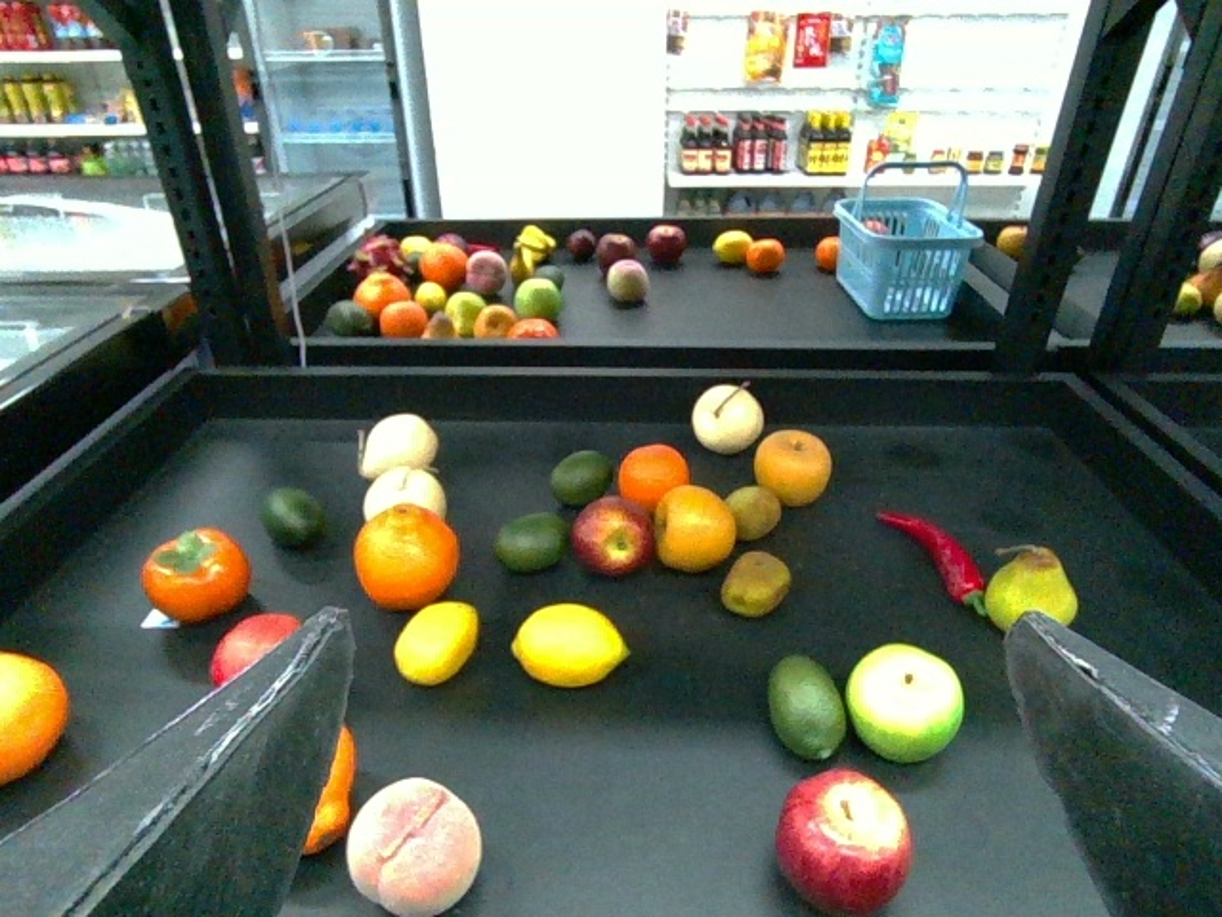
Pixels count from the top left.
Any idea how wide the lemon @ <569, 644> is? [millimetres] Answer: 81 mm
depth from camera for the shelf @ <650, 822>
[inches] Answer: 21.0 in
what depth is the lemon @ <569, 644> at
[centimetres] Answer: 62.5 cm
